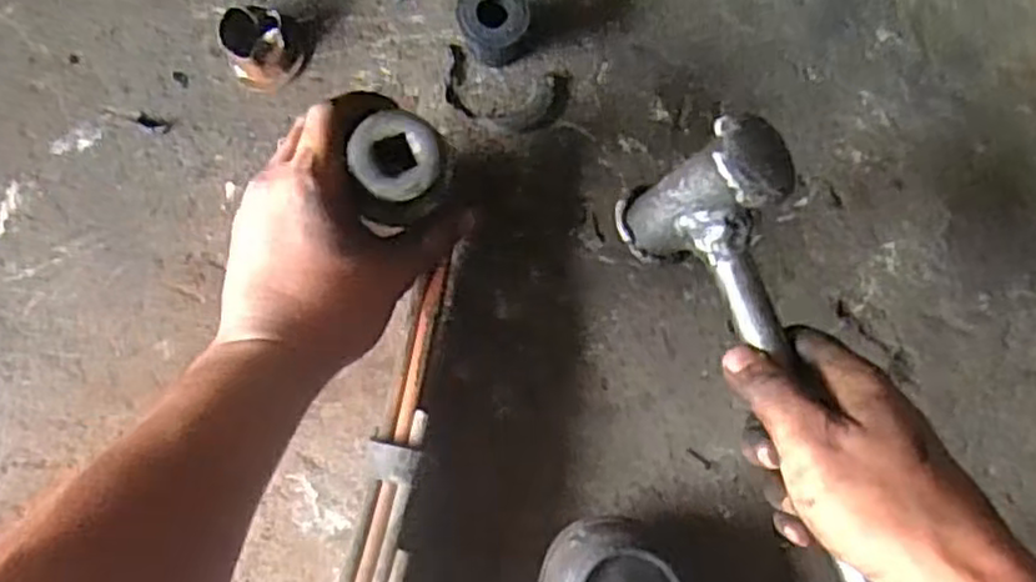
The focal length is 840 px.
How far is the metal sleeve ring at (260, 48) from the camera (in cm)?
55.8
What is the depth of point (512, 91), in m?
0.570
